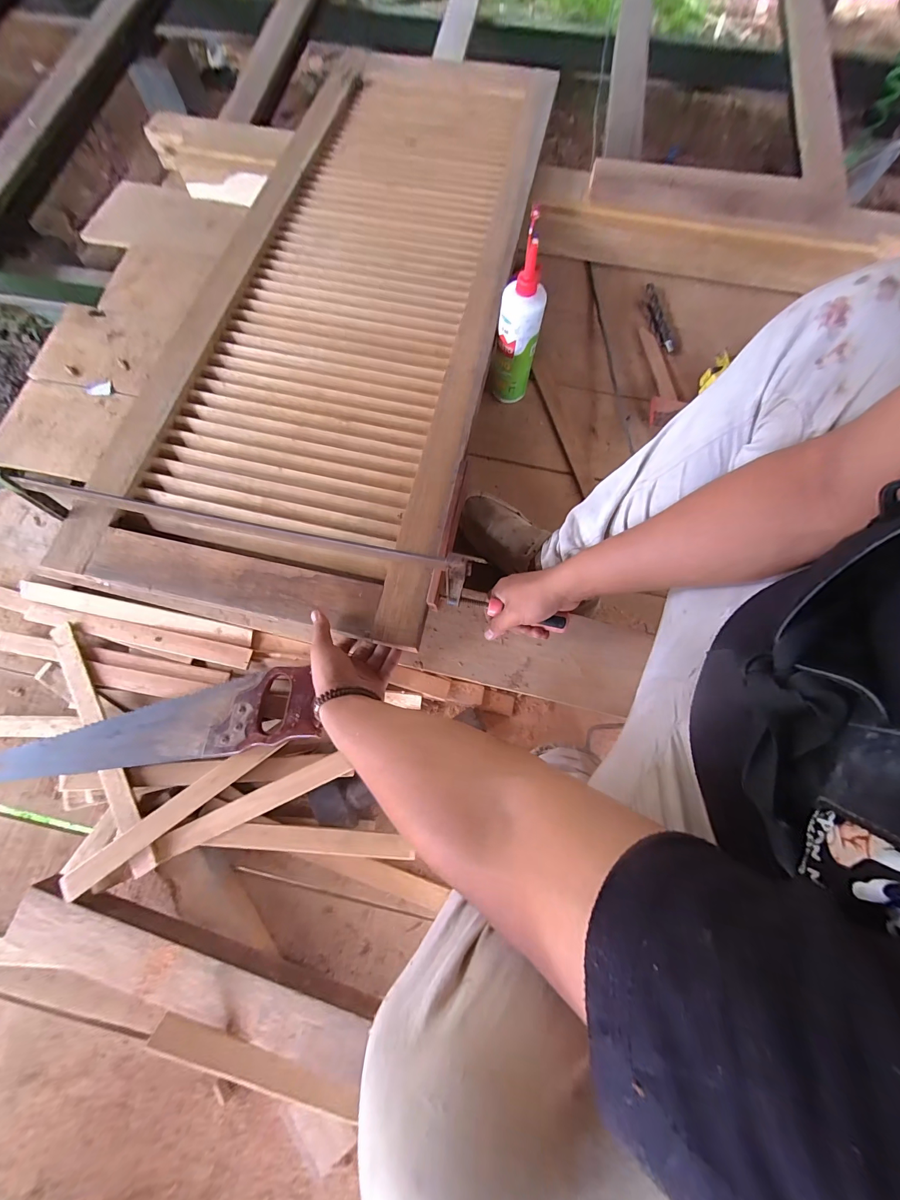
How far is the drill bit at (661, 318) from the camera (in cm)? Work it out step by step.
Endpoints: (647, 283), (672, 354)
Physical size ≈ 15.6 cm
Apparent size = √((672 − 647)² + (354 − 283)²) = 75 px
Focal length ≈ 380 px
Distance = focal length × physical size ÷ apparent size = 380 × 15.6 ÷ 75 = 79.0 cm
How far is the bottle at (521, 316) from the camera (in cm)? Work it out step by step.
Endpoints: (538, 207), (497, 400)
Physical size ≈ 33.3 cm
Apparent size = √((538 − 497)² + (400 − 207)²) = 197 px
Distance = focal length × physical size ÷ apparent size = 380 × 33.3 ÷ 197 = 64.2 cm
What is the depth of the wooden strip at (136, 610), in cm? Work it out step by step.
Endpoints: (19, 588), (252, 637)
Physical size ≈ 37.6 cm
Apparent size = √((252 − 19)² + (637 − 588)²) = 238 px
Distance = focal length × physical size ÷ apparent size = 380 × 37.6 ÷ 238 = 60.0 cm
